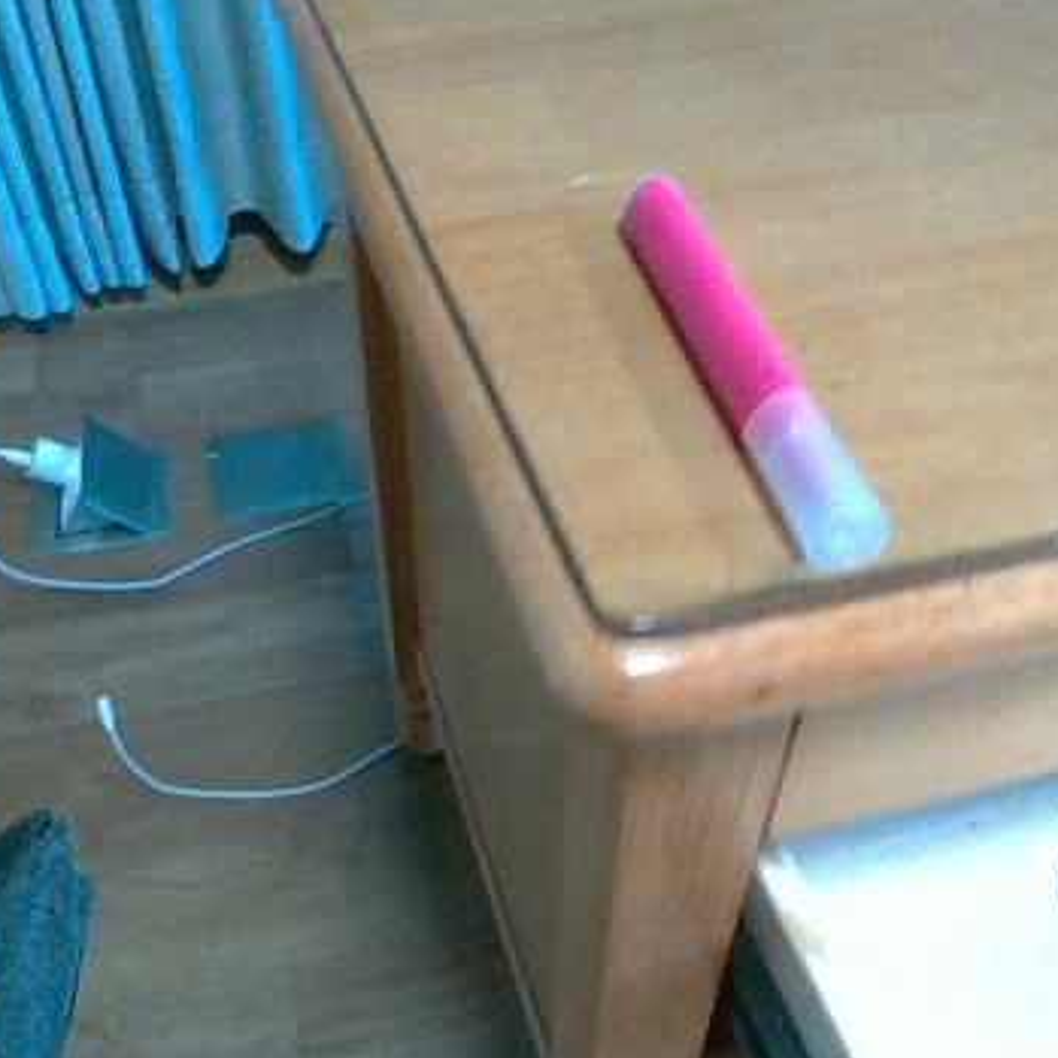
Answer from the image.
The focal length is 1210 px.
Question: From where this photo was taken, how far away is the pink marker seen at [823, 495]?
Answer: 22.3 cm.

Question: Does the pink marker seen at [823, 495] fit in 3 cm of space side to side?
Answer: Yes

